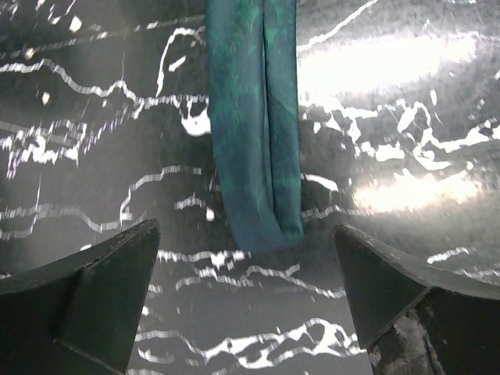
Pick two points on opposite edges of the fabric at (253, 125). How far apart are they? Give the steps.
Real span ≈ 4.6 cm
Opposite edges: (211, 126), (298, 124)
Span in pixels = √((298 − 211)² + (126 − 124)²) = 87 px
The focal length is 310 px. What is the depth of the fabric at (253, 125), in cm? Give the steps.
Distance from the camera = focal length × real span / span in pixels = 310 × 4.6 / 87 = 16.4 cm
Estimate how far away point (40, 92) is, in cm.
18.8
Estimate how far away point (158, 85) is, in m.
0.177
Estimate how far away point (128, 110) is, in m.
0.183
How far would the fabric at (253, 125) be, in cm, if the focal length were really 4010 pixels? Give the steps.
Distance from the camera = focal length × real span / span in pixels = 4010 × 4.6 / 87 = 212.0 cm
